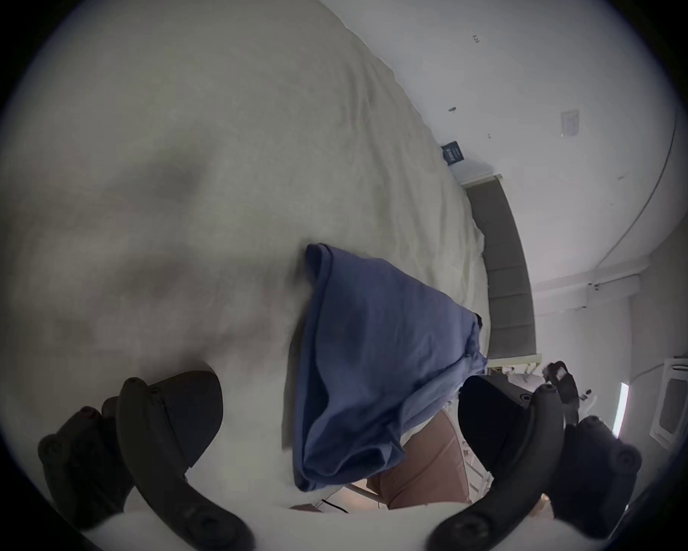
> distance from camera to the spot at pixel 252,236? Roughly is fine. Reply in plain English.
Somewhere near 10 cm.
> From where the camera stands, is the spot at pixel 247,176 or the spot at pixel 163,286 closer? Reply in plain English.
The spot at pixel 163,286, by the look of it.
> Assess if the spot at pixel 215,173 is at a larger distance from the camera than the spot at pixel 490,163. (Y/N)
N
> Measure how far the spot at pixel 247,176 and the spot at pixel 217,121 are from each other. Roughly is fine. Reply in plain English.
About 4 cm.
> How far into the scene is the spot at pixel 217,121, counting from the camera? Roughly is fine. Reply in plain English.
Approximately 8 cm.
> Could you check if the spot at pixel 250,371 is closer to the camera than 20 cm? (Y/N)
Y
